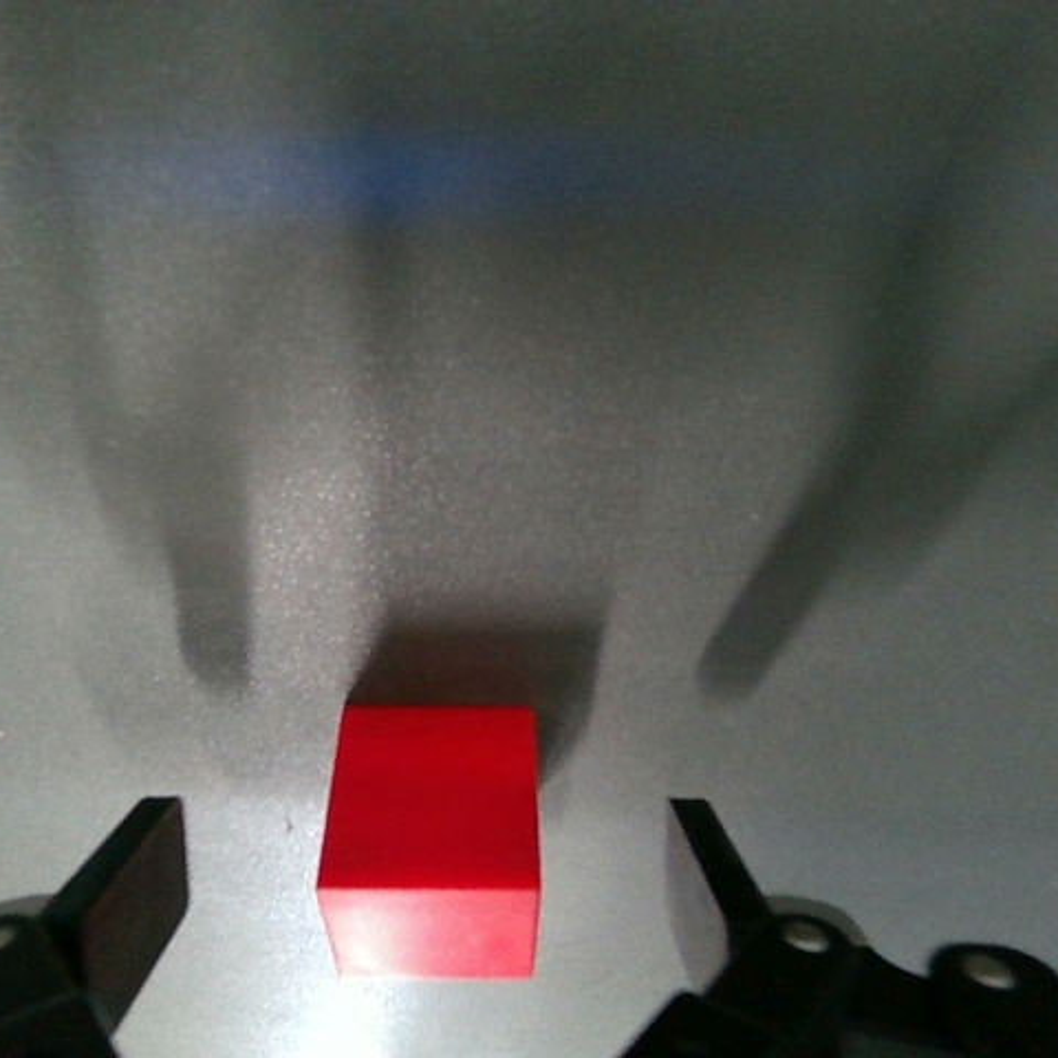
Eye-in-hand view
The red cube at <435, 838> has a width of 3 centimetres.
